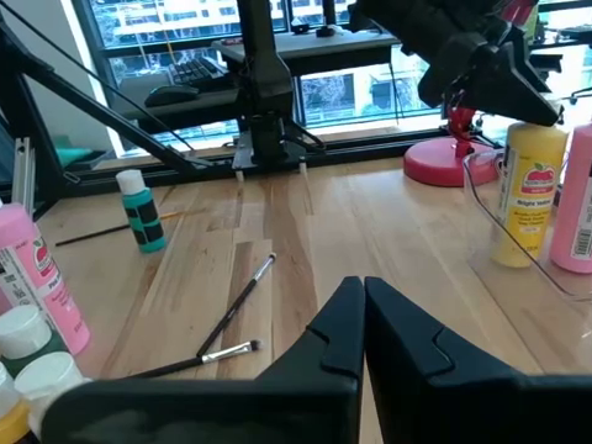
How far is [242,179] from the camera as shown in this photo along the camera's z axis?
67.6cm

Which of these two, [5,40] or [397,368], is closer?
[397,368]

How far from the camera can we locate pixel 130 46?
3296 millimetres

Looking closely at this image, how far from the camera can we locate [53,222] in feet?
2.05

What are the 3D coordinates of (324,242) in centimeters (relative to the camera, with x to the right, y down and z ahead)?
(3.6, 2.4, 47.9)

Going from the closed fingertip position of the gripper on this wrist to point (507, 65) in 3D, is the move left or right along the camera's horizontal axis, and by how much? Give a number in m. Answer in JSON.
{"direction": "right", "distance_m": 0.147}

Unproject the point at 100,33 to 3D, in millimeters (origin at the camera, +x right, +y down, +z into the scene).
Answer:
(-1526, -1476, 3254)

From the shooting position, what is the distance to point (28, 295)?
0.33 metres

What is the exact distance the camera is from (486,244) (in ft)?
1.40

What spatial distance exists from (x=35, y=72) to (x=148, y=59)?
10.030ft

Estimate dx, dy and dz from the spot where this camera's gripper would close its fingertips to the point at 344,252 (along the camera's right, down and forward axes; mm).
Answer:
(37, 16, 347)

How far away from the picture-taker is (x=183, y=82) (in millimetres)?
1053

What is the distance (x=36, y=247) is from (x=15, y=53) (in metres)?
0.41

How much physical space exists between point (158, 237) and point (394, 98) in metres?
3.25

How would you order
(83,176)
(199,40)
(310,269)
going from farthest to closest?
(199,40), (83,176), (310,269)

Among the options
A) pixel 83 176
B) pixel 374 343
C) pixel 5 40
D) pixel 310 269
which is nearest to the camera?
pixel 374 343

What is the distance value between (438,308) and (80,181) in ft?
2.05

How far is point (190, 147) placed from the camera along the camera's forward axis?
84.7cm

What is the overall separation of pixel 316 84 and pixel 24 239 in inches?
131.47

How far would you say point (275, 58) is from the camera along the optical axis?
1.983 ft

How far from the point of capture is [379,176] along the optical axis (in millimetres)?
629

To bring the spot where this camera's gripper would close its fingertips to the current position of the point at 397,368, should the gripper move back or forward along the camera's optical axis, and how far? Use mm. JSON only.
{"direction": "back", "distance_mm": 39}

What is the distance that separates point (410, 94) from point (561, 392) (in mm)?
3622

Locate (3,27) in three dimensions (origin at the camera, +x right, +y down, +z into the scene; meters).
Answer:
(-0.399, -0.266, 0.579)

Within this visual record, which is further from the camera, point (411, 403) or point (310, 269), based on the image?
point (310, 269)

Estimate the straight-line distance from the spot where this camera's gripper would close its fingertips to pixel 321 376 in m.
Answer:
0.05

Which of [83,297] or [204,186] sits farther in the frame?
[204,186]
